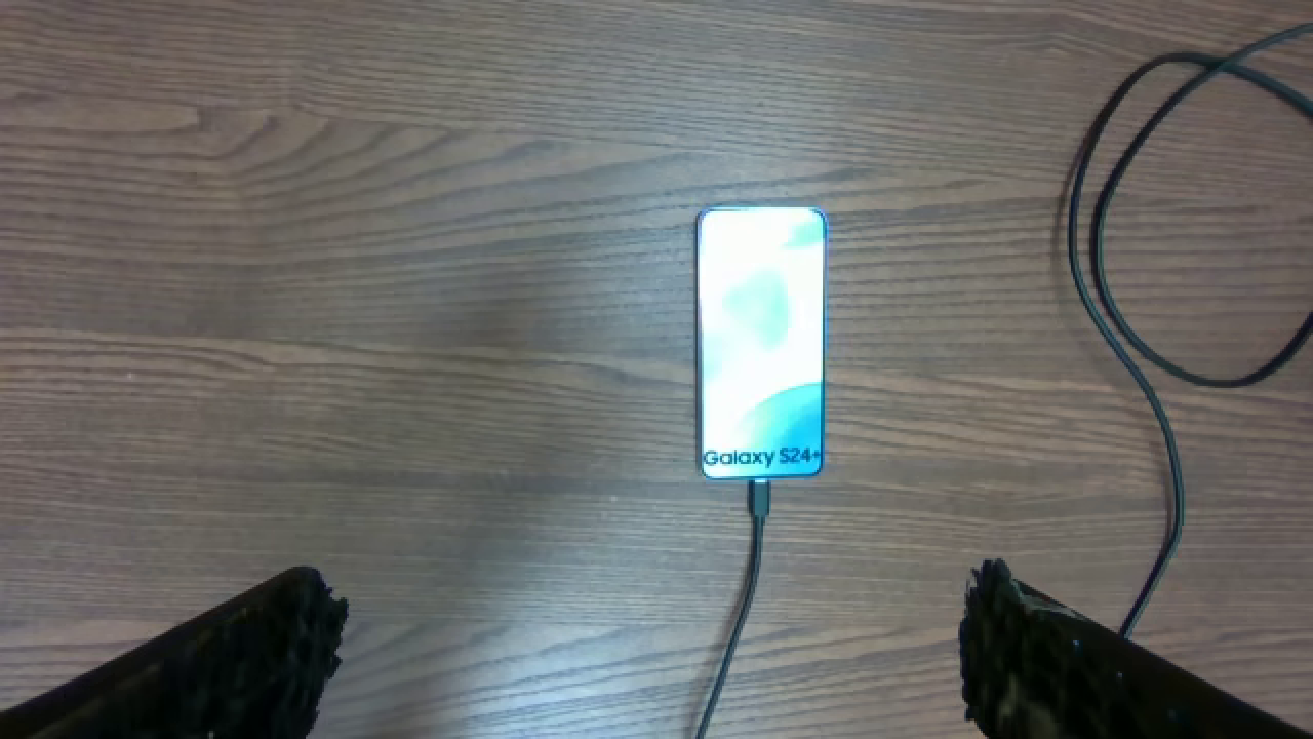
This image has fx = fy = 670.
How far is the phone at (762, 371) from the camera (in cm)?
39.1
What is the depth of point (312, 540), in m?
0.380
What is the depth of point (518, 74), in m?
0.370
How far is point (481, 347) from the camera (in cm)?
38.1
